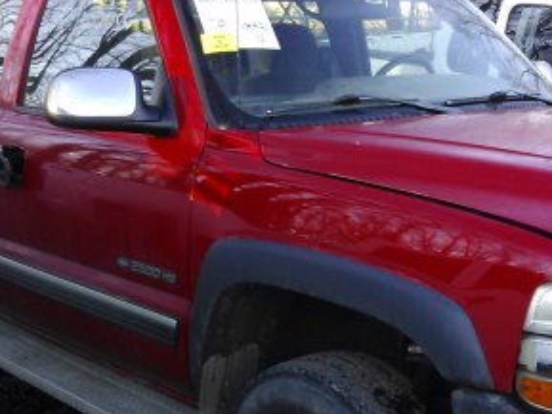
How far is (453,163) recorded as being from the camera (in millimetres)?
2452

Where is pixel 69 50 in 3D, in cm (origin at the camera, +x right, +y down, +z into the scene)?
(-76, -58, 371)

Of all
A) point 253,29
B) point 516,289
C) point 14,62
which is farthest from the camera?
point 14,62

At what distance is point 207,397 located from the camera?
302cm

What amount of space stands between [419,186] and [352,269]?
268mm

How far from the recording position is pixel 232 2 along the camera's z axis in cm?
326

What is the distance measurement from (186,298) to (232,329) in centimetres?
19

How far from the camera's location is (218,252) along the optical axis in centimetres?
282

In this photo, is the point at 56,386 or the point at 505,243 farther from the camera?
the point at 56,386

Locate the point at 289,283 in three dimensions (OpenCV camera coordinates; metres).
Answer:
(0.04, 0.21, 2.60)

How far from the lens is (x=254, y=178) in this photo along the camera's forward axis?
2.76 m

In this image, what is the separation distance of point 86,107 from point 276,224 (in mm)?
727

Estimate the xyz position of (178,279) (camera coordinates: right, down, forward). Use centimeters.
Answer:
(-30, 23, 304)

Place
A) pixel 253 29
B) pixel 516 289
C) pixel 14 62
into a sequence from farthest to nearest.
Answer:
pixel 14 62
pixel 253 29
pixel 516 289

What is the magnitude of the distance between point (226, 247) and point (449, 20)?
161cm

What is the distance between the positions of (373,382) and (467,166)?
60 centimetres

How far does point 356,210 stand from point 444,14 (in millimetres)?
1679

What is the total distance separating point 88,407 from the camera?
3.38 metres

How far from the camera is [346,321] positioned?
2787 mm

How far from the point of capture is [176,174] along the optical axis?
9.88 ft

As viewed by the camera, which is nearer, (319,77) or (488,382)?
(488,382)

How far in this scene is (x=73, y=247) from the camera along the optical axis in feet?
11.5

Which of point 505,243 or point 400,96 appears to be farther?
point 400,96
